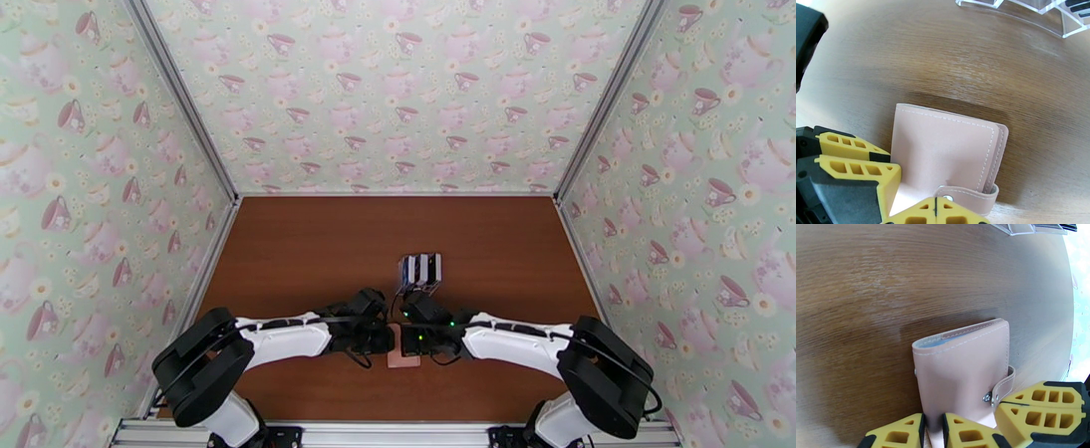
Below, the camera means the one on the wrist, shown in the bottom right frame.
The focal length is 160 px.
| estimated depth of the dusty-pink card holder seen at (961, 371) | 3.3 inches |
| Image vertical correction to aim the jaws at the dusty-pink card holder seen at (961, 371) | Up |
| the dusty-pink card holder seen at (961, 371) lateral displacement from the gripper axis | 0.4 inches right |
